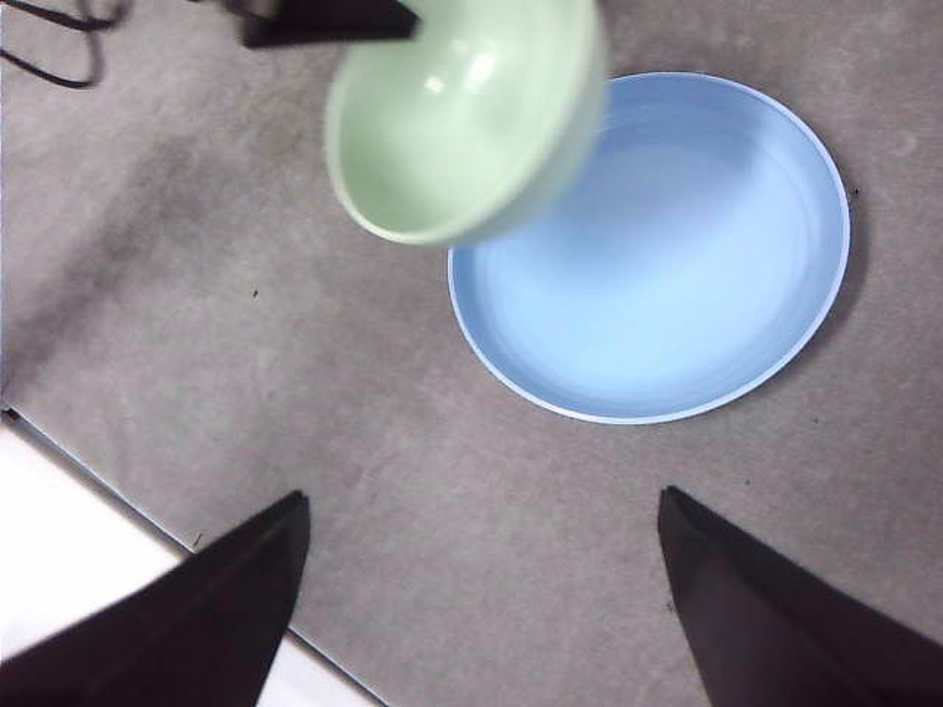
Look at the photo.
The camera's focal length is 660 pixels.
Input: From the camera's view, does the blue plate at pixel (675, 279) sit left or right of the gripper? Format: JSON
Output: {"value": "right"}
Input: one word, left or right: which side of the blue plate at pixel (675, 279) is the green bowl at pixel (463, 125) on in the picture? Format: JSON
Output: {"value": "left"}
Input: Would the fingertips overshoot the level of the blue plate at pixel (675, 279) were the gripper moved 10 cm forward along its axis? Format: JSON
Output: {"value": false}
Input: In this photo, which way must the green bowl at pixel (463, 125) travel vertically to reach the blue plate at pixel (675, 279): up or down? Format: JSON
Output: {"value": "down"}
